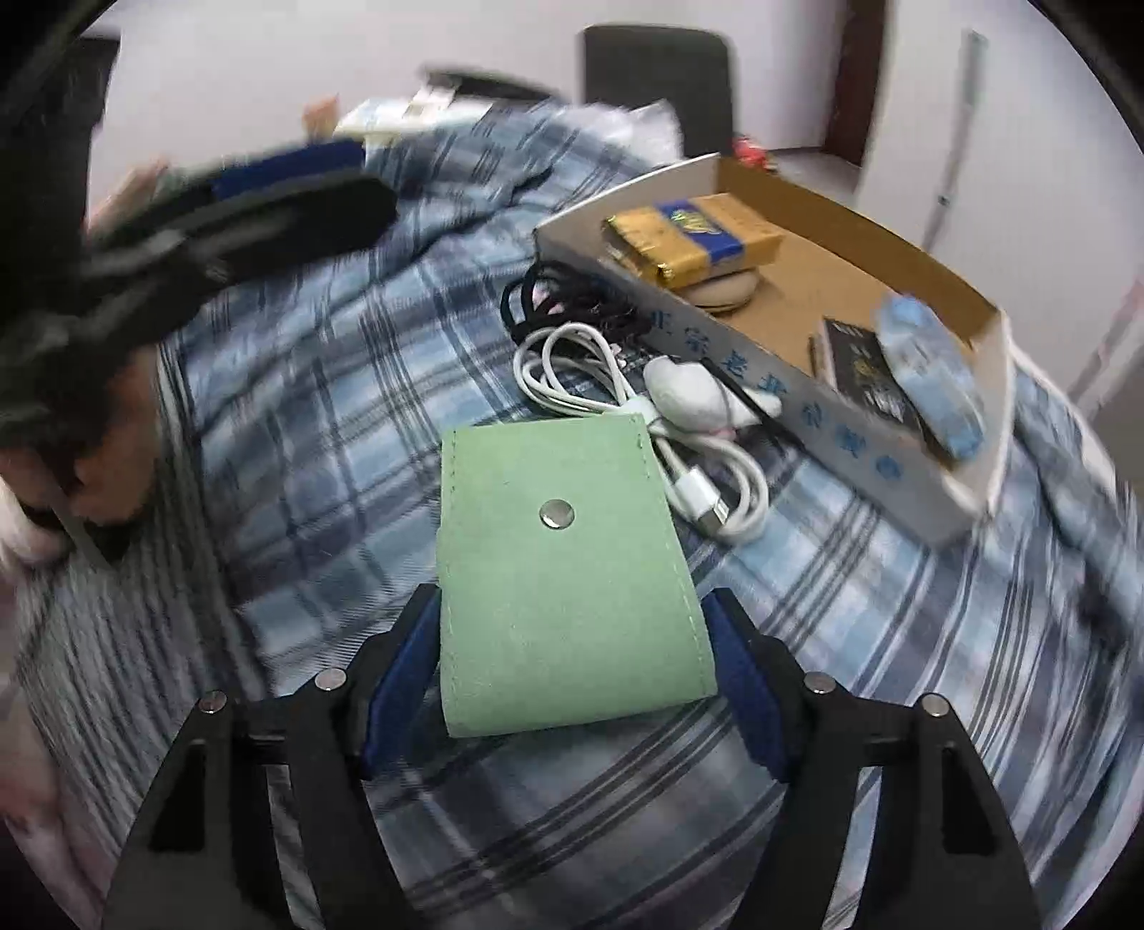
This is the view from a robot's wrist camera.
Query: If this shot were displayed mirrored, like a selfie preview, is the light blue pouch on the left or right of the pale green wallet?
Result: left
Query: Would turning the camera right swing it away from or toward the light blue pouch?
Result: toward
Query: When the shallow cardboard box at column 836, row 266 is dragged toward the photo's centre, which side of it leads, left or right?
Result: left
